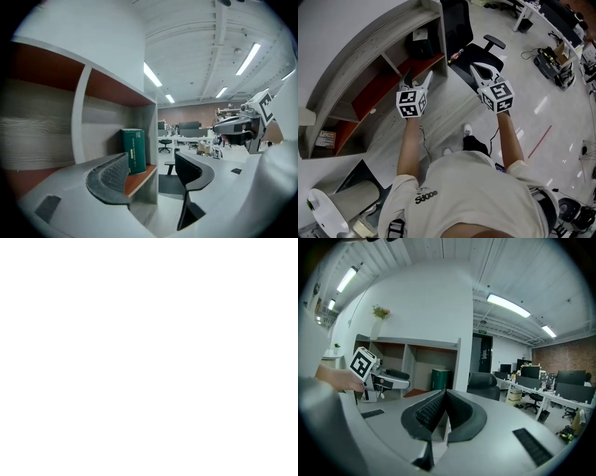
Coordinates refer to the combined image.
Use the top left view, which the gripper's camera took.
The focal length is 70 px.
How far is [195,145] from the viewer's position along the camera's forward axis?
3.30 metres

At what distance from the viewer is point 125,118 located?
31.1cm

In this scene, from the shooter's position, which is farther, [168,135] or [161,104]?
[161,104]

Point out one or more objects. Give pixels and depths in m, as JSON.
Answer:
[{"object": "pack", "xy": [133, 151], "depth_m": 0.220}]

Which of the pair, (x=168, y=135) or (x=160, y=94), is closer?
(x=168, y=135)

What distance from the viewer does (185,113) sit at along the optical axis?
4.42 m

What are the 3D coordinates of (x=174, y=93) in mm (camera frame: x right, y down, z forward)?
(1361, -1430, 3667)

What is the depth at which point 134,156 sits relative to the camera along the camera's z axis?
220 mm

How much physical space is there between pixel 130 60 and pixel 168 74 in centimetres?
237.5

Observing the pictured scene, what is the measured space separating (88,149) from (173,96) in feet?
14.91

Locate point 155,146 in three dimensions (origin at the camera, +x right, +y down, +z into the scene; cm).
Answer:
(2.5, 11.8, 28.4)

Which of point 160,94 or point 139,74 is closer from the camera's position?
point 139,74

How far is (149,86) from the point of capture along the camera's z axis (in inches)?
119.56

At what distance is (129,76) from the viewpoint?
0.35m

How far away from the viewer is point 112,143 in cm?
24.8

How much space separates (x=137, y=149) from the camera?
0.23m

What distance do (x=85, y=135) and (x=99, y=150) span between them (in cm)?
7.1

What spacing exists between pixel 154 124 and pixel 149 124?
2.6cm
